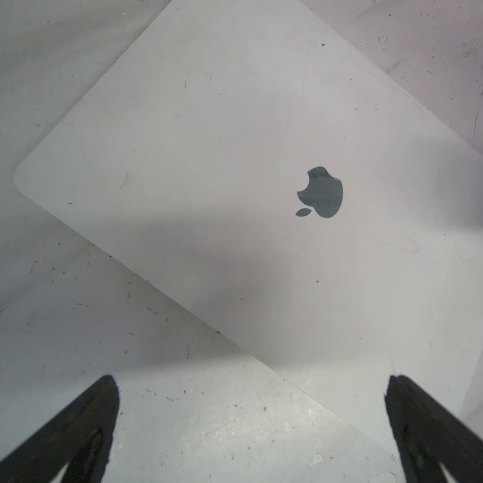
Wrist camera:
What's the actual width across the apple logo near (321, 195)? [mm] roughly 26 millimeters
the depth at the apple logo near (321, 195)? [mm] roughly 181 millimeters
